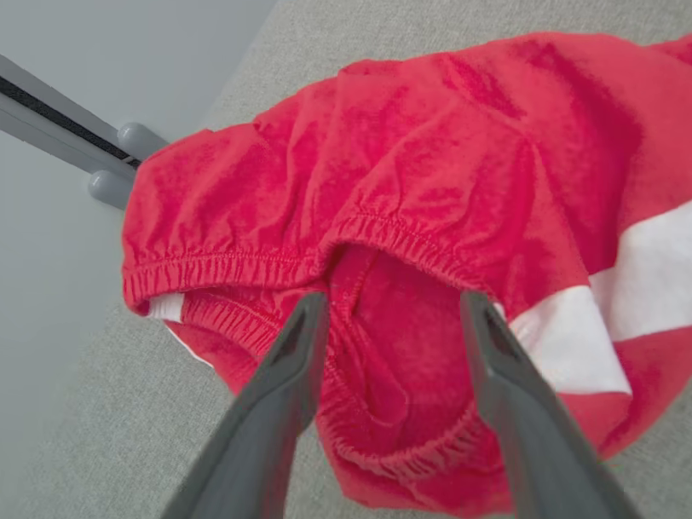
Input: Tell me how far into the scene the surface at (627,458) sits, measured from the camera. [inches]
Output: 5.4 in
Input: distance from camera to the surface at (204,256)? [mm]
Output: 195 mm
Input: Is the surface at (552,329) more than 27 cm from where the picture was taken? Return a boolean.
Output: false
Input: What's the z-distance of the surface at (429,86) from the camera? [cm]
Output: 17.6 cm
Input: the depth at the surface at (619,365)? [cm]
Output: 11.8 cm
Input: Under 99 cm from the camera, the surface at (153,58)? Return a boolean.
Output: true
